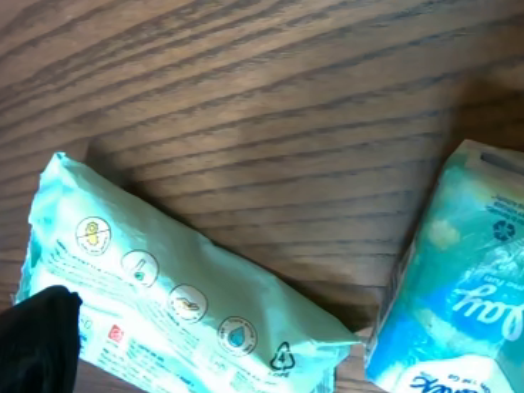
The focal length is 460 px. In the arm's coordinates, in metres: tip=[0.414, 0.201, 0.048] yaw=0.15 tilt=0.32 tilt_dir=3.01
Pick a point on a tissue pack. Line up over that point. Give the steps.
Tissue pack: pixel (514, 261)
Where the gripper would land: (377, 201)
Gap right in the picture ≈ 0.037 m
Gap up in the picture ≈ 0.005 m (as if seen from straight overhead; perspective puts the point's pixel below the landing spot)
Picture right, in the arm's axes = (cos(yaw), sin(yaw)) = (cos(0.15), sin(0.15)) = (0.989, 0.149)
Picture up, in the arm's axes = (-sin(yaw), cos(yaw)) = (-0.149, 0.989)
Move = gap right · picture right + gap up · picture up = 0.037 · (0.989, 0.149) + 0.005 · (-0.149, 0.989) = (0.036, 0.010) m
New position = tip + move = (0.414, 0.201) + (0.036, 0.010) = (0.450, 0.211) m
Length of the move = √(0.036² + 0.010²) = 0.037 m
Lined up before the move (within 0.02 m)? 0.037 ≥ 0.02, so no
